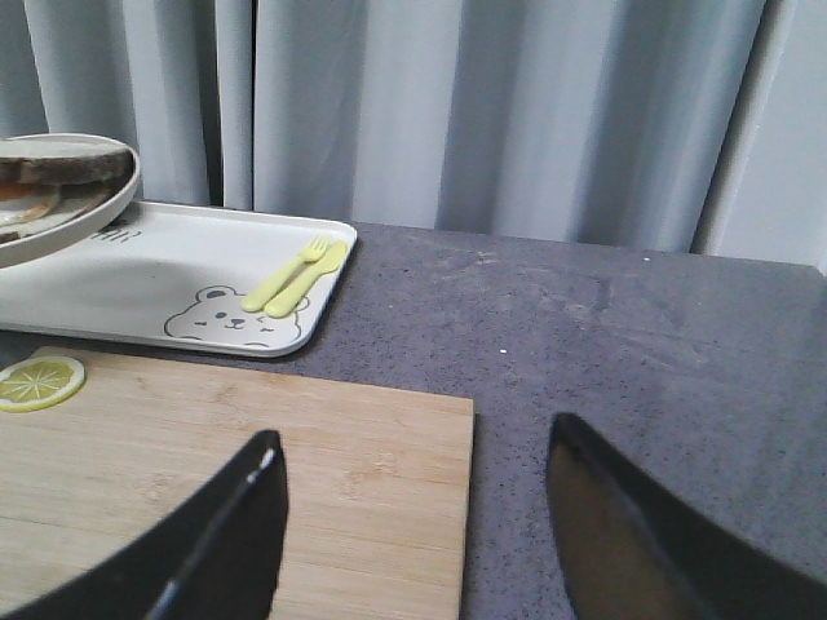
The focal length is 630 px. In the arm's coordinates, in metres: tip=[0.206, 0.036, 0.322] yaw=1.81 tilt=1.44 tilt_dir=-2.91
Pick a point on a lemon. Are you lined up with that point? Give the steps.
Lemon: pixel (35, 384)
Spot straight below the gripper: below the image
Offset right in the image ≈ -0.255 m
Offset up in the image ≈ 0.269 m
Image right, in the arm's axes = (cos(yaw), sin(yaw)) = (cos(1.81), sin(1.81)) = (-0.237, 0.972)
Image up, in the arm's axes = (-sin(yaw), cos(yaw)) = (-0.972, -0.237)
Move = offset right · image right + offset up · image up = -0.255 · (-0.237, 0.972) + 0.269 · (-0.972, -0.237) = (-0.201, -0.312) m
New position = tip + move = (0.206, 0.036) + (-0.201, -0.312) = (0.005, -0.276) m
Length of the move = √((-0.201)² + (-0.312)²) = 0.371 m
Lined up (within 0.02 m)? 0.371 ≥ 0.02, so no
